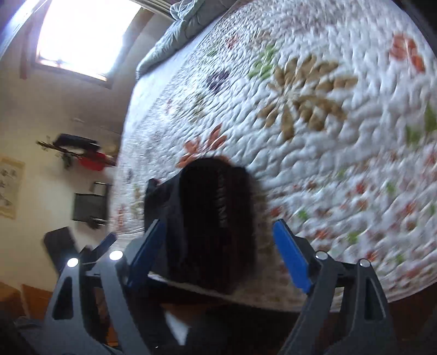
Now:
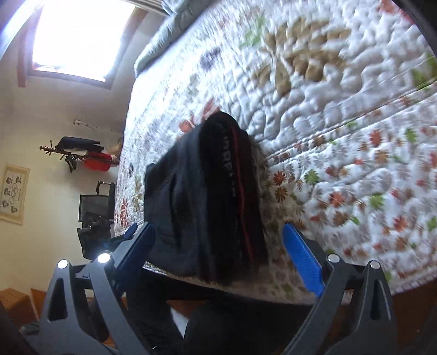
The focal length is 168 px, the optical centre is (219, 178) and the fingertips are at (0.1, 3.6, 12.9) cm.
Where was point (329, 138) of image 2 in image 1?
[321, 183]
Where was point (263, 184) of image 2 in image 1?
[261, 215]
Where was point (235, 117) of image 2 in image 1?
[240, 151]
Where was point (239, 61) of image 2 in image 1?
[247, 92]
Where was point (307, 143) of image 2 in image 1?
[302, 186]
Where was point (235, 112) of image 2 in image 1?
[241, 145]
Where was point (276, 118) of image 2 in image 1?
[278, 159]
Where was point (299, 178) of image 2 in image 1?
[292, 214]
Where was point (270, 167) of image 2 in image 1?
[268, 202]
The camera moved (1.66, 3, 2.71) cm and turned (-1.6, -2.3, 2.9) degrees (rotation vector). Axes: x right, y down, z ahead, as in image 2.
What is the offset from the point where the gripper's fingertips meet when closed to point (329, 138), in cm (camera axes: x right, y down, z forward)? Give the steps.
Match in image 1: (321, 183)
Lens distortion: too large to triangulate
Depth ≈ 11.4 cm
Right of the camera ≈ 9.1 cm
Down from the camera ≈ -3.4 cm
Offset = (right, down, depth) - fingertips = (9.1, -3.4, 11.4) - (0.1, 3.6, 12.9) = (9.0, -7.0, -1.5) cm
Would the fingertips close on that exact spot? no
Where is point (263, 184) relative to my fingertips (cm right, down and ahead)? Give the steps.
Match in image 1: (261, 215)
Lens distortion: too large to triangulate
Depth ≈ 16.9 cm
Right of the camera = (x - centre x) · depth / focal length = (263 - 219) · 16.9 / 168 = 4.4 cm
Down from the camera = (y - centre y) · depth / focal length = (184 - 178) · 16.9 / 168 = 0.6 cm
Offset = (right, down, depth) - fingertips = (4.4, 0.6, 16.9) - (0.1, 3.6, 12.9) = (4.3, -3.0, 4.0) cm
Would the fingertips close on that exact spot? no
